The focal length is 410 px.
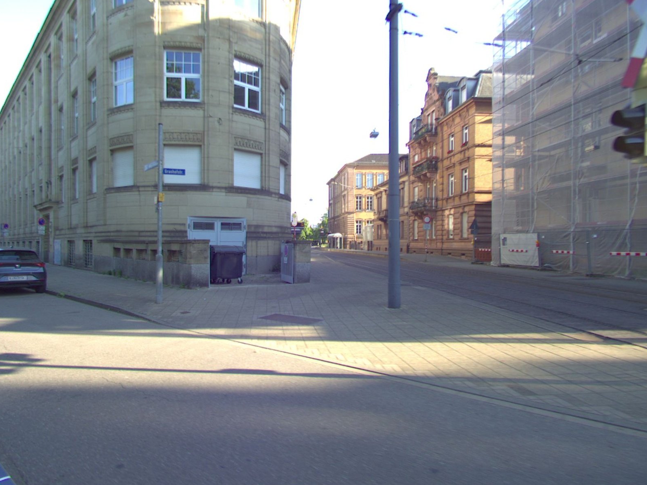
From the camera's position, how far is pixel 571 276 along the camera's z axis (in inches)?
745

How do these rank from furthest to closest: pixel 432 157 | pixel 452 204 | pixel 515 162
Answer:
pixel 432 157
pixel 452 204
pixel 515 162

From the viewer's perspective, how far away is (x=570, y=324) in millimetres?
7574

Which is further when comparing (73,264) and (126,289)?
(73,264)

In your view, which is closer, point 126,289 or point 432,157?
point 126,289

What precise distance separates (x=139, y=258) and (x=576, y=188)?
1993 centimetres

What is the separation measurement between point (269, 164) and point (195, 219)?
471cm

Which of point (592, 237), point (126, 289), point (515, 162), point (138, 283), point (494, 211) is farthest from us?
point (494, 211)

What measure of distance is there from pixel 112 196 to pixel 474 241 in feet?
75.3

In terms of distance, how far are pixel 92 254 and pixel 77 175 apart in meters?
6.55

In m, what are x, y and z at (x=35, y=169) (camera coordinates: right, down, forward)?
(-22.56, -5.62, 30.16)

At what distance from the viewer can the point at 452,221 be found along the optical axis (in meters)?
36.9

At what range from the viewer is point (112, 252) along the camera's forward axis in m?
17.2

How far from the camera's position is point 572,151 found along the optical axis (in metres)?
20.4

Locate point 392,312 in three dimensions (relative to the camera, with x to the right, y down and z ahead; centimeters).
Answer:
(150, 150, 912)

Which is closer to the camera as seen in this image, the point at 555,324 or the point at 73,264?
the point at 555,324

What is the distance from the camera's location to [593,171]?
20595mm

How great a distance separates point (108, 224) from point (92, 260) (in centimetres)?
236

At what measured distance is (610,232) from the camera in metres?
18.4

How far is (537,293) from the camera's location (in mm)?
12337

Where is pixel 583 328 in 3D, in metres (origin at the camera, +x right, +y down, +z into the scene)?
(4.39, 1.43, 7.27)

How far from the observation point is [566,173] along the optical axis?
20965mm

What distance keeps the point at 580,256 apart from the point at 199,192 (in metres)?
17.8
